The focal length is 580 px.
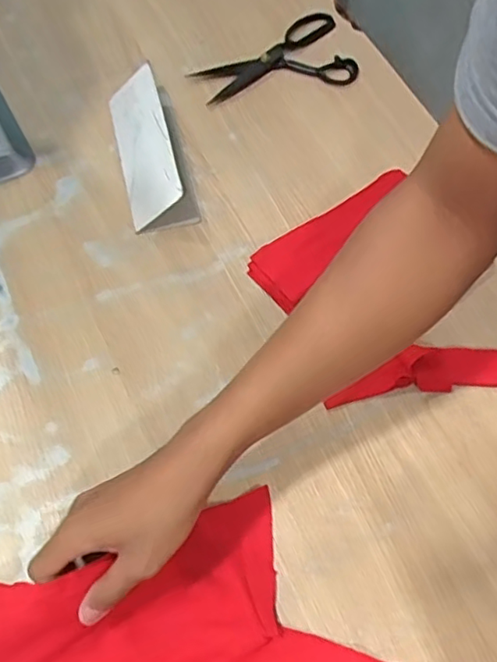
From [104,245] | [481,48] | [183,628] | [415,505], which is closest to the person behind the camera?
[481,48]

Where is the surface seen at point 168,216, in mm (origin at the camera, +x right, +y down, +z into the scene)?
(-87, -121, 641)

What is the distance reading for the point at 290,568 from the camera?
0.473 metres

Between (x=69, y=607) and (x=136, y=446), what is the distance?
153mm

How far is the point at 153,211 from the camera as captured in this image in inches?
24.88

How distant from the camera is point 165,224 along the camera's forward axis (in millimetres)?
647

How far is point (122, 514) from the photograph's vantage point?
1.240 ft

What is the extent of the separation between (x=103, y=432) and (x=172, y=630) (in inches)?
7.51

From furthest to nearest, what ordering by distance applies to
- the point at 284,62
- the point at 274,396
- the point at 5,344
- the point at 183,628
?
the point at 284,62 → the point at 5,344 → the point at 183,628 → the point at 274,396

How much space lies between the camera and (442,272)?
0.385 m

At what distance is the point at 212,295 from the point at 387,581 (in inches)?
12.68

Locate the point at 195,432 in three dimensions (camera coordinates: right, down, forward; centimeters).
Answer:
(-3.7, 7.1, 39.6)

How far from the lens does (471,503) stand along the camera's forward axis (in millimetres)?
510

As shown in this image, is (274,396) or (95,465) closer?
(274,396)

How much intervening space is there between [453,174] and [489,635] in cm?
36.6

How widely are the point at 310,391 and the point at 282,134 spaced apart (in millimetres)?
427

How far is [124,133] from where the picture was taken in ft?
2.294

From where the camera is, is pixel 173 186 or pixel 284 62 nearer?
pixel 173 186

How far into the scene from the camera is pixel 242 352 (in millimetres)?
569

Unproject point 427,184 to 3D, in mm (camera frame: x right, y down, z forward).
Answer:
(112, -90, 372)

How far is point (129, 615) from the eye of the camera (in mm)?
430

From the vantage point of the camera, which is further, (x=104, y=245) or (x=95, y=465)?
(x=104, y=245)

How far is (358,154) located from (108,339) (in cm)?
37.2
